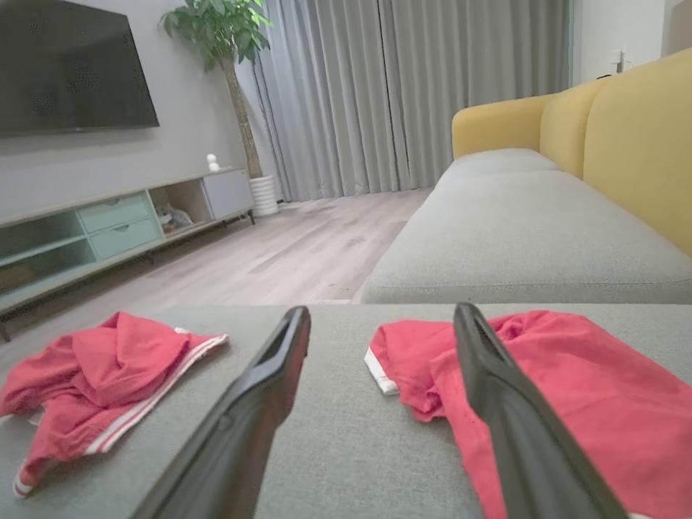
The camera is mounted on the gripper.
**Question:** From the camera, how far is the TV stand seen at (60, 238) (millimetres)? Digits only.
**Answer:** 2006

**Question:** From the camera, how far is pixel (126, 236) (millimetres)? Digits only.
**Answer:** 2168

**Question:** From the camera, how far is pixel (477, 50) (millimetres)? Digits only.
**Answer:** 3169

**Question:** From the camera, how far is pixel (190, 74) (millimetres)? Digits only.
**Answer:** 3143

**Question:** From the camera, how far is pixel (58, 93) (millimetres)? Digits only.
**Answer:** 2110

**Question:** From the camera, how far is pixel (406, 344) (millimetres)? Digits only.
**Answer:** 281

